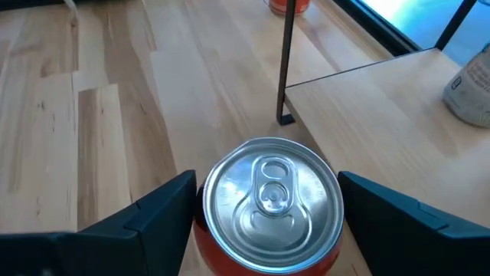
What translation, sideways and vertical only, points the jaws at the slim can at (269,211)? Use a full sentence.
Aiming the tool tip at the slim can at (269,211) without moving forward requires 3 mm to the left and 0 mm down.

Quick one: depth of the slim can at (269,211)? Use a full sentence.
Seen from the camera, the slim can at (269,211) lies at a depth of 90 mm.

